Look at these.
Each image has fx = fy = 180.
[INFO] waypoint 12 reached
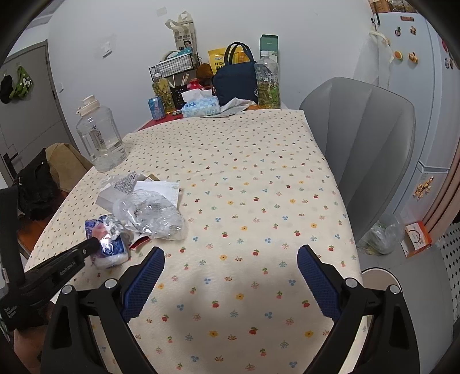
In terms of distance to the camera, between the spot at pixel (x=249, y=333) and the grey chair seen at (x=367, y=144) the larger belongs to the grey chair seen at (x=367, y=144).
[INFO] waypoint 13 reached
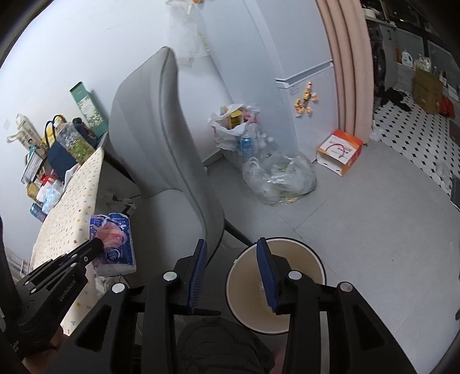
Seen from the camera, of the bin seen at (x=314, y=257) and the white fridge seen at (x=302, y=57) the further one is the white fridge.
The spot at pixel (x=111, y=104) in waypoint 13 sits 74.0 cm from the camera.
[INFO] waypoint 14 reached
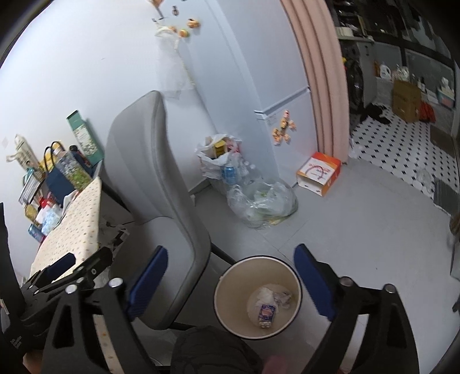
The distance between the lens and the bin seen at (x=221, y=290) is 47.1 cm.
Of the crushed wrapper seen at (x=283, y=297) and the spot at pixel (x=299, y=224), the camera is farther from the spot at pixel (x=299, y=224).
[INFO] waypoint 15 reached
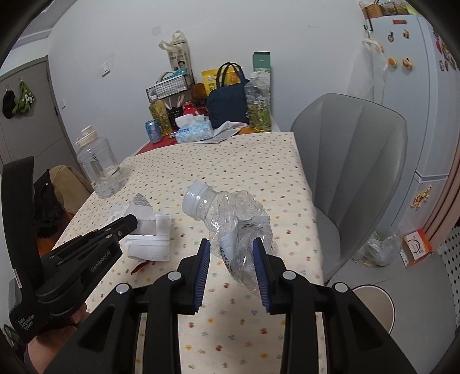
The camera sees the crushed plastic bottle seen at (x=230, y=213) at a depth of 13.4 cm.
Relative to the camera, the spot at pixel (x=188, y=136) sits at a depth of 63.0 cm.
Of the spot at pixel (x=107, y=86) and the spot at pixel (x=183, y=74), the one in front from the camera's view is the spot at pixel (x=183, y=74).
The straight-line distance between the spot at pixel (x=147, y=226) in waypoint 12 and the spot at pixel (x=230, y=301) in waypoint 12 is 12.5 cm.
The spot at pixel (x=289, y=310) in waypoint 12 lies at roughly 13.8 cm from the camera.
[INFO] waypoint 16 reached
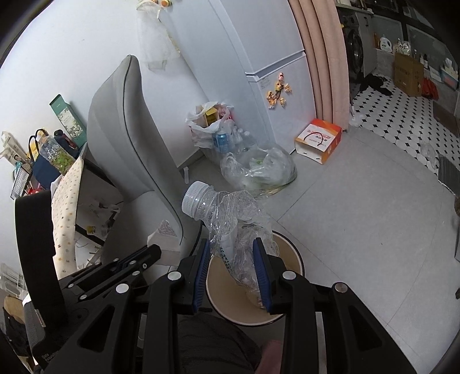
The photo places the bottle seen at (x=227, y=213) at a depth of 13.9 cm.
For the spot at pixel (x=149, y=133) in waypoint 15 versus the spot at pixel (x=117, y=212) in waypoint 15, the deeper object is the spot at pixel (x=149, y=133) in waypoint 15.
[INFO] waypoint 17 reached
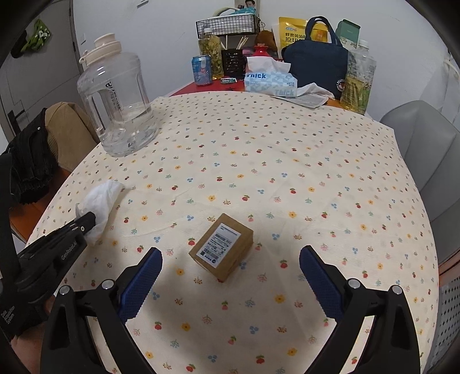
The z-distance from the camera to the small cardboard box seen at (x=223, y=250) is 12.9 cm.
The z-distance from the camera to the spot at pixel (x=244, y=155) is 24.2 cm.
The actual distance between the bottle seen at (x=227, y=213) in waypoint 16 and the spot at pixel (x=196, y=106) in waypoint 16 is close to 113.1 cm.
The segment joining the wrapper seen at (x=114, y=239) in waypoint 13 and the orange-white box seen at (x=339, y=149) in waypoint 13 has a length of 109.5 cm.
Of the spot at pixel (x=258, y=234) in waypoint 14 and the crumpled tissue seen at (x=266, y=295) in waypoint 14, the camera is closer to the crumpled tissue seen at (x=266, y=295) in waypoint 14.
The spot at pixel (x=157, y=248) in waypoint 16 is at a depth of 18.1 cm.
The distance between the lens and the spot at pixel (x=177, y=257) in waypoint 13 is 48.1 cm.
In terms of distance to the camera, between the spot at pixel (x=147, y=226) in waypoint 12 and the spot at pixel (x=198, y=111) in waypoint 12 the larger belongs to the spot at pixel (x=198, y=111) in waypoint 12.
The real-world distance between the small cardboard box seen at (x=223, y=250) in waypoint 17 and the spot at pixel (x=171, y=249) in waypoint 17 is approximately 6.1 cm.
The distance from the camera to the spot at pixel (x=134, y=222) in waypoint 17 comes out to 18.1 cm.
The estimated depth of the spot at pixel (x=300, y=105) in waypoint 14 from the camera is 84.9 cm.
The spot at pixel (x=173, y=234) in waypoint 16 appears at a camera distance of 21.5 cm.
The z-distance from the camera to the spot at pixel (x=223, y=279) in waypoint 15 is 22.4 cm.
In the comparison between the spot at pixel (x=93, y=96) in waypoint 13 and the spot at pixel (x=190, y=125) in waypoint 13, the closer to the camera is the spot at pixel (x=93, y=96) in waypoint 13.
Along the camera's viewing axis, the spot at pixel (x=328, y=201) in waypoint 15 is 62.9 cm out.
